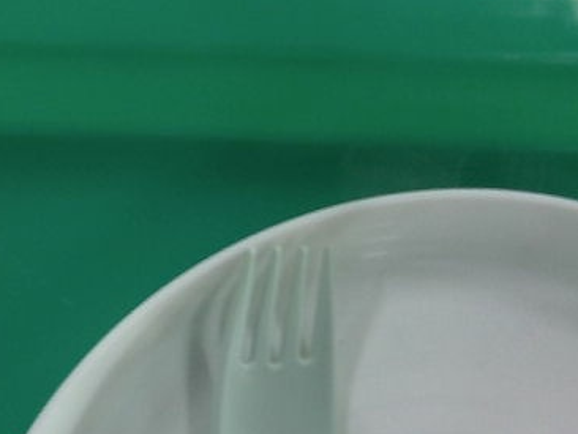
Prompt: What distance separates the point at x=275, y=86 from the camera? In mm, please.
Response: 133 millimeters.

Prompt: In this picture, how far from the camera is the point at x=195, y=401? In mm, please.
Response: 143 millimeters.

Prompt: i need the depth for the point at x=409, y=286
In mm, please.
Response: 149 millimeters.

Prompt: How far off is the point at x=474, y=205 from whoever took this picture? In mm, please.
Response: 138 millimeters.

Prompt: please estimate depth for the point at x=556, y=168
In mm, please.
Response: 163 millimeters.

